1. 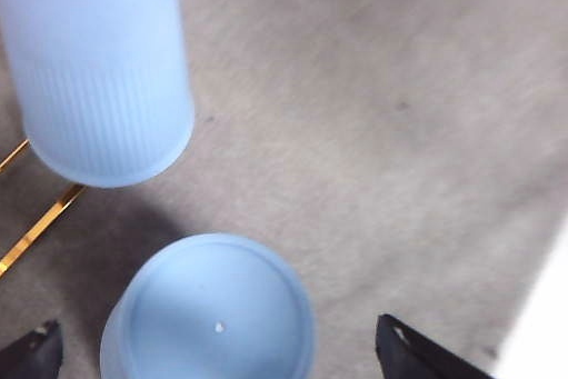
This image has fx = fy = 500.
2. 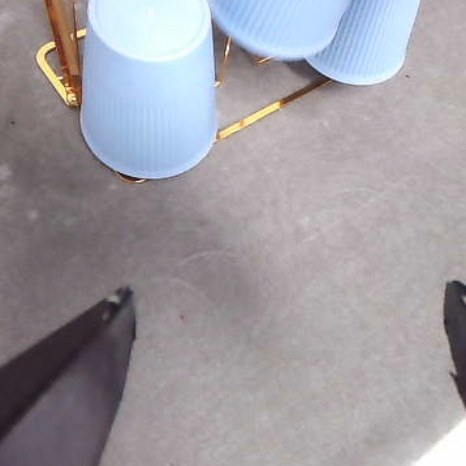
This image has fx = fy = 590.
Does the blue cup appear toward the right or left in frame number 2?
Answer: left
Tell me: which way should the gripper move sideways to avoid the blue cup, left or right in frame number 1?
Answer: right
